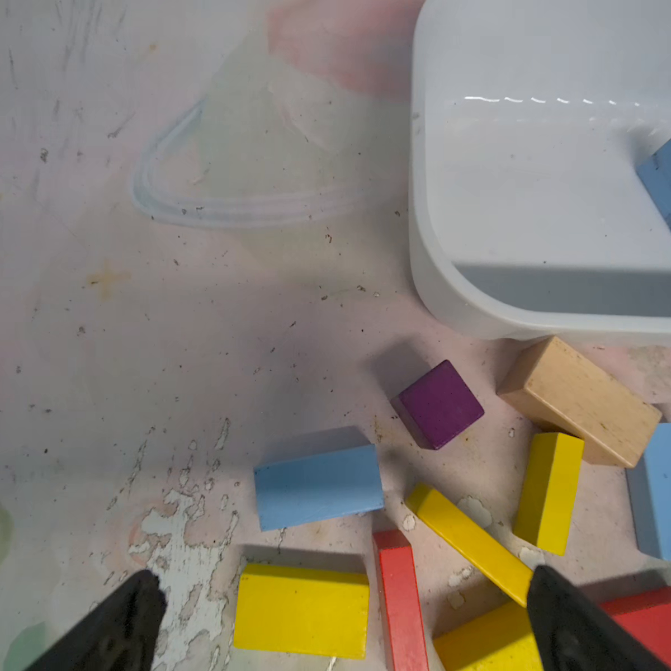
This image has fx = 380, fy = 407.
From the wrist camera view, how far is the white tub at pixel 553,89 from the fingertips? -> approximately 266 mm
In the direction the gripper is pointing, how far off is the brick at pixel 550,487? -> approximately 68 mm
gripper pushed 100 mm where it points... still short of the blue block at pixel 665,481? Answer yes or no. -> no
if the hand moves 37 mm straight ahead, does it still fall short of the purple cube at pixel 438,406
Answer yes or no. -> yes
The blue block at pixel 665,481 sits on which side of the fingers, left or right? -> right
Is the closest approach of the TCP's axis to the purple cube at pixel 438,406 within 21 mm? Answer yes or no. -> no
